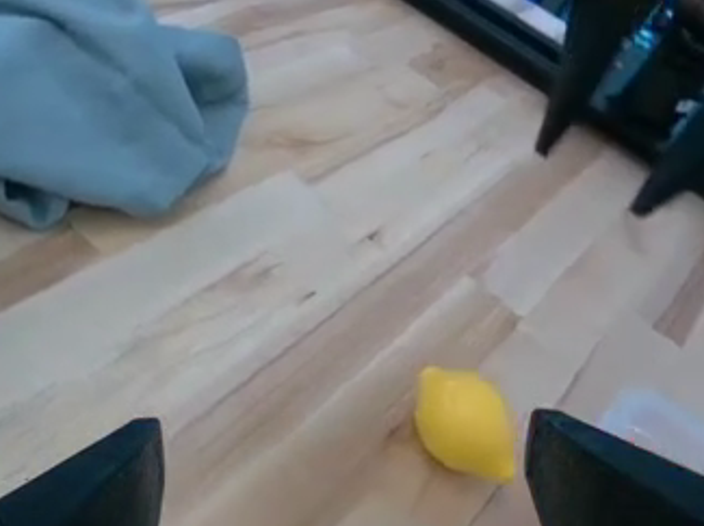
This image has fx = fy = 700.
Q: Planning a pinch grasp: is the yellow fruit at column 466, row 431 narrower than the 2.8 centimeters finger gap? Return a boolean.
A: false
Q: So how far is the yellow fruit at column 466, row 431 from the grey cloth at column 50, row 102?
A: roughly 25.9 centimeters
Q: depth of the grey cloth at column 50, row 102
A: roughly 35.2 centimeters
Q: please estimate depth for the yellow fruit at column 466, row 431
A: roughly 31.8 centimeters
